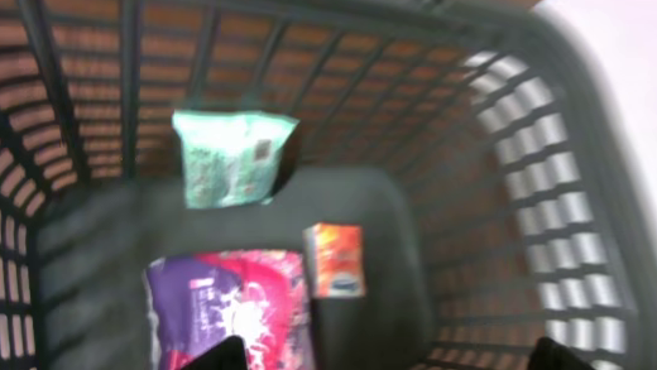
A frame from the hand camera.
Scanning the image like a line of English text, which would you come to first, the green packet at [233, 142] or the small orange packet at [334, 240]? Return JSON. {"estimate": "the green packet"}
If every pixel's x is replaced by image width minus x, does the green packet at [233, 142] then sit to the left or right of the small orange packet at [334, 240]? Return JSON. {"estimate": "right"}
